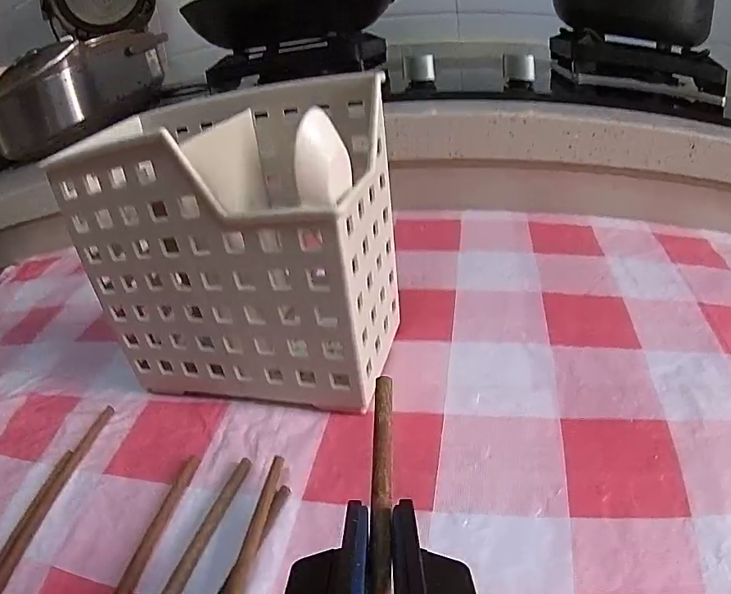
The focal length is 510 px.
closest to lens, the basket at (x=228, y=280) or the point at (x=633, y=302)	the basket at (x=228, y=280)
measured distance the basket at (x=228, y=280) to the point at (x=6, y=381)	9.8 inches
the checked cloth at (x=621, y=385) distance from viewpoint	9.3 inches
measured depth of the point at (x=490, y=37)	33.6 inches
